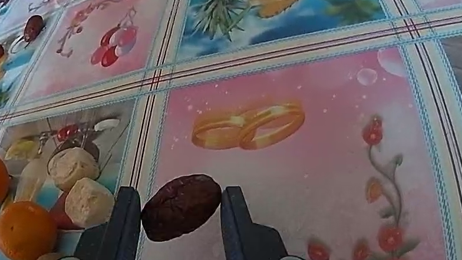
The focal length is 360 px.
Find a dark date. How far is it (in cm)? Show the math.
Position in the image: (180, 214)
Edges: (168, 181), (194, 232)
Size in pixels = sqrt((194 - 168)**2 + (232 - 181)**2) = 57 px
Actual size ~ 2.0 cm
Distance from the camera = focal length * actual size / size in pixels = 360 * 2.0 / 57 = 12.6 cm
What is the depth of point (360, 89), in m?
0.149
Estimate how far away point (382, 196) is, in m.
0.117
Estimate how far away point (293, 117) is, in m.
0.158
